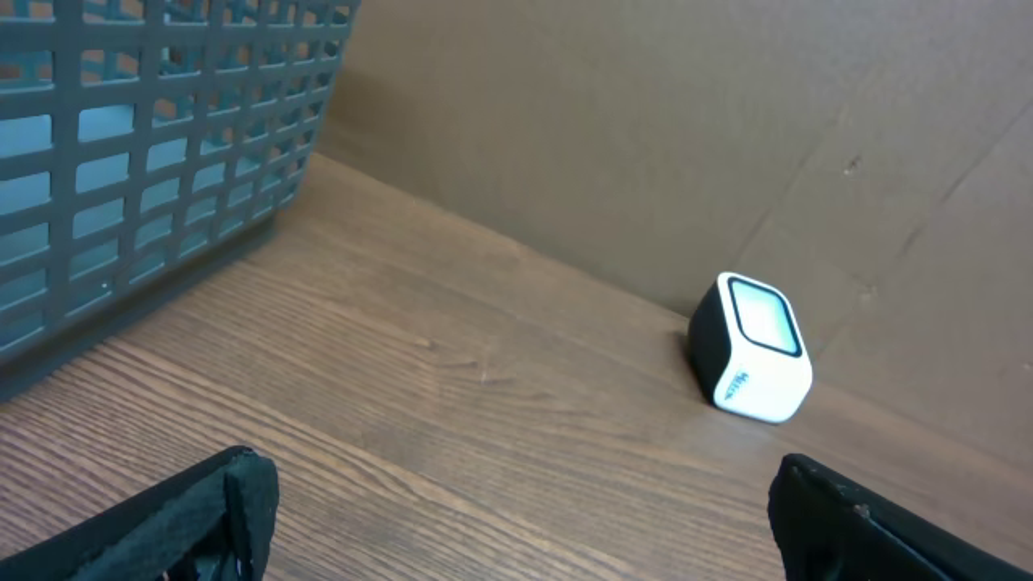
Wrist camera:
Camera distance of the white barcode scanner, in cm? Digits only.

46.4

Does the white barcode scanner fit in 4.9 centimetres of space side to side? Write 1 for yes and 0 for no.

0

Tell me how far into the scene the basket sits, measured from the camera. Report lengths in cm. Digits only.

23.0

